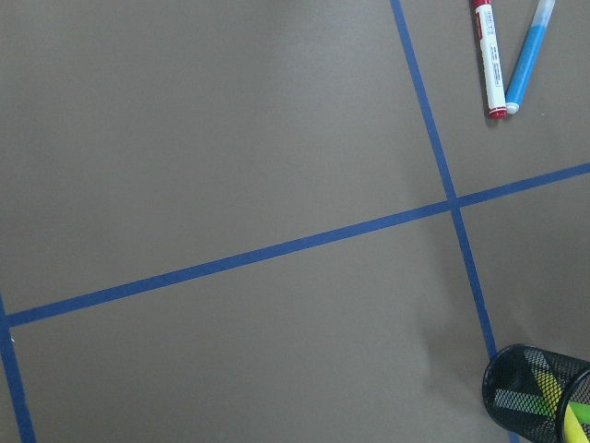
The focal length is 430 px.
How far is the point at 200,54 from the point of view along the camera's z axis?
0.377 meters

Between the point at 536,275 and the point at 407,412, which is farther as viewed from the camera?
the point at 536,275

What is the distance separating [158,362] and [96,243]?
110 mm

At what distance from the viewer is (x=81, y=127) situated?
13.92 inches

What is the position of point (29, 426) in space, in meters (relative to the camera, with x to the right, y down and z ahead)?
(-0.207, 0.158, 0.330)

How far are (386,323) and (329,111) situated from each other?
0.202 meters

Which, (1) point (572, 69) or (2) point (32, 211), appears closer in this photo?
(2) point (32, 211)

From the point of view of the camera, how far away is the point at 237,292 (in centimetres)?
36.8

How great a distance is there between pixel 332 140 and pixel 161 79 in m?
0.159

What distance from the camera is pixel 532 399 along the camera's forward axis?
0.349 m

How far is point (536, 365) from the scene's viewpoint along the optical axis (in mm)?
369

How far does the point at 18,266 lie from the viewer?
1.107 ft

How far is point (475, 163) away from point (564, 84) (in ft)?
0.461

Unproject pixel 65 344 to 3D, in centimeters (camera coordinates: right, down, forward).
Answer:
(-18.2, 9.7, 34.0)

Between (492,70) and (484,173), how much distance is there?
3.97 inches

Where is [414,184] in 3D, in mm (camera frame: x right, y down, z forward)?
(113, -37, 406)

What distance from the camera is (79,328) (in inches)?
13.48

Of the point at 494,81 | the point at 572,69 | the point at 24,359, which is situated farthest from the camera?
the point at 572,69

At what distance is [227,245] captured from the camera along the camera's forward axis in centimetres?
36.9

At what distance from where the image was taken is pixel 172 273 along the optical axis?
35.9cm

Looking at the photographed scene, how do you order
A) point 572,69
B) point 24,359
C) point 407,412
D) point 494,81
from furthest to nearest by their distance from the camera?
point 572,69
point 494,81
point 407,412
point 24,359

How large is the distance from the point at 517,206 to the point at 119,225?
0.374 m

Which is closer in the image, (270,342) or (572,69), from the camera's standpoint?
(270,342)
